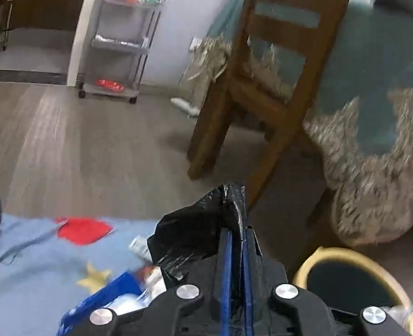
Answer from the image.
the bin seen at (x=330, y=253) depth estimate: 459 millimeters
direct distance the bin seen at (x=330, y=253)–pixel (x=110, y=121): 1117 millimeters
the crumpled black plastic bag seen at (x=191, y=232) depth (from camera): 139 millimeters
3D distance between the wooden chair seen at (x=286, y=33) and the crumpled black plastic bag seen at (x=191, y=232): 651 millimeters
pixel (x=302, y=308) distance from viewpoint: 65 millimeters
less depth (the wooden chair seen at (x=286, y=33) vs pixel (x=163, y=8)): the wooden chair seen at (x=286, y=33)
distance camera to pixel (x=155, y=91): 1708 millimeters
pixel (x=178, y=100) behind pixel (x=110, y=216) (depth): 936 millimeters
